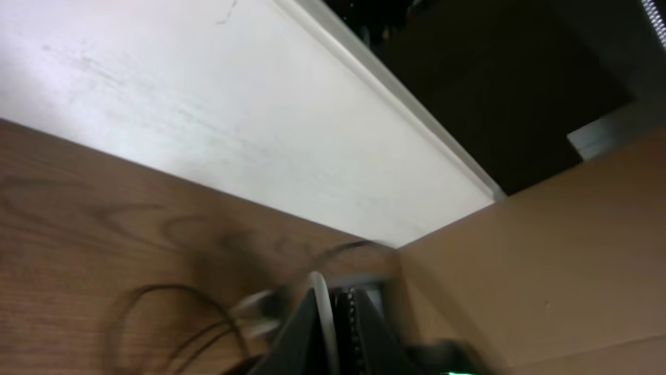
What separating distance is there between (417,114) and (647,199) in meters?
0.608

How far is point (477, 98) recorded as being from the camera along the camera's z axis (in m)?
0.912

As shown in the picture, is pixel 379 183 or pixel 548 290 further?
pixel 548 290

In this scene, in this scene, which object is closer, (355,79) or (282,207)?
(355,79)

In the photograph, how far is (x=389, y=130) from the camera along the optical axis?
2.009 ft

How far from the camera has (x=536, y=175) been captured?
3.000ft

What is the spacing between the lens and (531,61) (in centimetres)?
86.0

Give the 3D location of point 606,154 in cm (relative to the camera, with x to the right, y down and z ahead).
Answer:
(68.5, -8.4, 84.6)

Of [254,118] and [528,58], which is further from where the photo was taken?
[528,58]

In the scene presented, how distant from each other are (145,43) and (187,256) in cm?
31.9

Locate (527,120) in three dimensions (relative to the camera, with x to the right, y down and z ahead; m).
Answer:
(0.500, -0.176, 0.876)

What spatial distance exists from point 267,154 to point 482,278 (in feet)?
2.368

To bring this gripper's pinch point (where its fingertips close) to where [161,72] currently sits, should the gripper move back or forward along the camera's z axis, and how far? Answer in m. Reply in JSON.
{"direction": "forward", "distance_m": 0.327}

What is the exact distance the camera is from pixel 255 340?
1.866 ft

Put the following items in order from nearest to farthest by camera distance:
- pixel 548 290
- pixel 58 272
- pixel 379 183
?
pixel 58 272, pixel 379 183, pixel 548 290

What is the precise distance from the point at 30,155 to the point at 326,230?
60.7 cm

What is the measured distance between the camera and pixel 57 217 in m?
0.426

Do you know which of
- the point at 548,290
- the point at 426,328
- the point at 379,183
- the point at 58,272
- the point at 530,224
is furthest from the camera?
the point at 426,328

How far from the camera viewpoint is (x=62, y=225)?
426 millimetres

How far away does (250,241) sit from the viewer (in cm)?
66.3

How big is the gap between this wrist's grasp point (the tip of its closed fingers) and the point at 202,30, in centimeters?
39.3

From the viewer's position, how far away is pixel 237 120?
51.8cm

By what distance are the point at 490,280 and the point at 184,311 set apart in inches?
31.51

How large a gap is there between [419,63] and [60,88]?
0.894 m

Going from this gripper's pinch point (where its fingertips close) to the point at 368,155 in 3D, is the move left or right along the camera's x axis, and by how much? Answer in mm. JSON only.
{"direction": "right", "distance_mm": 67}

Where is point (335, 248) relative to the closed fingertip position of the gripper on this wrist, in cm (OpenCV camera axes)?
(0.2, 12.4, 79.0)

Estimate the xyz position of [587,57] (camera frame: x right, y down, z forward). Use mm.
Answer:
(619, -319, 821)
